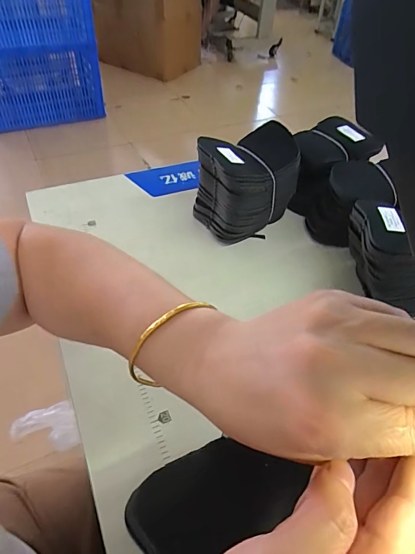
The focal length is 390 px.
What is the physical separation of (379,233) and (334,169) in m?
0.134

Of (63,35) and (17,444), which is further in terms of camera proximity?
(63,35)

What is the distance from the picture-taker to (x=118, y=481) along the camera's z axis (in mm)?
329

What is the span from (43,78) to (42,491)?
2.258 m

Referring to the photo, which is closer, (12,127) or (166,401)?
(166,401)

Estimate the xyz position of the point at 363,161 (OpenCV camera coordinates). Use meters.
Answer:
(0.199, -0.148, 0.489)

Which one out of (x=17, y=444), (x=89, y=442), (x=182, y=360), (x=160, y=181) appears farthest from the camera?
(x=17, y=444)

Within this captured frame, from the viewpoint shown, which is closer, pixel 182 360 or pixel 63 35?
pixel 182 360

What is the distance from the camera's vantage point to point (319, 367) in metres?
0.142

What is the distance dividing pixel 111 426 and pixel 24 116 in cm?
208.5

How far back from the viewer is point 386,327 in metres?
0.156

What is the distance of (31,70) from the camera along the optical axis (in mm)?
2030

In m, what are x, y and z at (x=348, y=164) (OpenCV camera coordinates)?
(0.184, -0.147, 0.500)

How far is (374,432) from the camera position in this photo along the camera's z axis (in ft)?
0.464

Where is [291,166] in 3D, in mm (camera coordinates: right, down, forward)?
(107, -140, 489)

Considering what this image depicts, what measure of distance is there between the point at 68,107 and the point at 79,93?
4.10 inches

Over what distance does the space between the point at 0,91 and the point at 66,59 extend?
39.0cm

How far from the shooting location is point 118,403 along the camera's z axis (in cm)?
37.6

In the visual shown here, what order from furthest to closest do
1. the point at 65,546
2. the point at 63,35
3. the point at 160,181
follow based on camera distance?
1. the point at 63,35
2. the point at 160,181
3. the point at 65,546

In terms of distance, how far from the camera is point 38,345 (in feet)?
3.214

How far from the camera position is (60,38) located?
6.505 ft

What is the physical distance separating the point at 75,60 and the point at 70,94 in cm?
23.7

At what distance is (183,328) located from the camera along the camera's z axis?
0.681 ft
